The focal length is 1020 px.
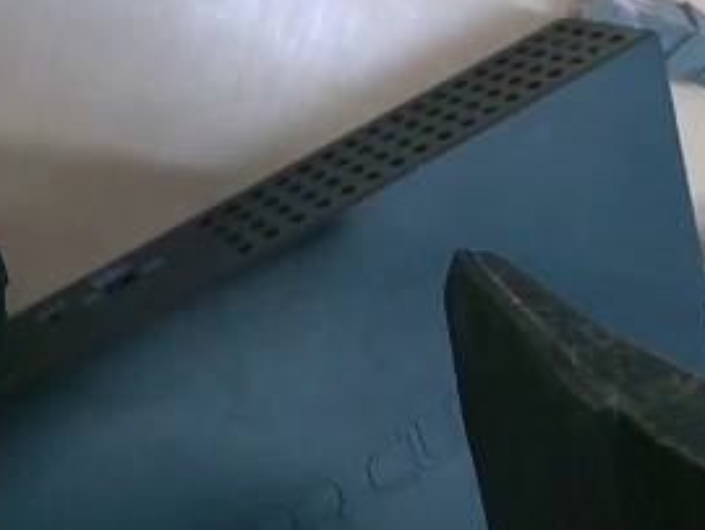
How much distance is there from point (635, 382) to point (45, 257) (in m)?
0.10

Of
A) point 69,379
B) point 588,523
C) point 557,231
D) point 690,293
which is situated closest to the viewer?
point 588,523

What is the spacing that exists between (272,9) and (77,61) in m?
0.04

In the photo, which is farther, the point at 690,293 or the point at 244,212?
the point at 690,293

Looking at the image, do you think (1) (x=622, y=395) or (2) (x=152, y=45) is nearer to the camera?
(1) (x=622, y=395)

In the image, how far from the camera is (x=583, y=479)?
9.1 cm

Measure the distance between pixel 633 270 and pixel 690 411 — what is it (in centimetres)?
11.2

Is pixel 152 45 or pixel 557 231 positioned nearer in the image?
pixel 152 45

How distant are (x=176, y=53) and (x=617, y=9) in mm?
88

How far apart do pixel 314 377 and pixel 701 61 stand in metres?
0.11

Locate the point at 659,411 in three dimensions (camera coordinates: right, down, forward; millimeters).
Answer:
(25, 12, 89)

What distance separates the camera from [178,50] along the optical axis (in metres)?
0.16

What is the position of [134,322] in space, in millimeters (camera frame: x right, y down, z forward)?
(-32, 8, 147)

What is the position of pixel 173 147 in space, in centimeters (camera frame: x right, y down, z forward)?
(-3.0, -2.0, 16.9)

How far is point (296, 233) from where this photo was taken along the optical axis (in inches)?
6.10

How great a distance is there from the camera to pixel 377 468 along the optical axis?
176 mm

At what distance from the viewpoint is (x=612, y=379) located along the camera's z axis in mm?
96

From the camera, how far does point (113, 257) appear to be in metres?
0.17

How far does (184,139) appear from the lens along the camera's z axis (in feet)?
0.56

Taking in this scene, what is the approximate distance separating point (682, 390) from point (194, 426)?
0.267 feet

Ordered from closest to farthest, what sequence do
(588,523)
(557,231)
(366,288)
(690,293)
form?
(588,523), (366,288), (557,231), (690,293)

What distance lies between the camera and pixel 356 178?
16.5cm

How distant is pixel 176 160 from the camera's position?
170 millimetres
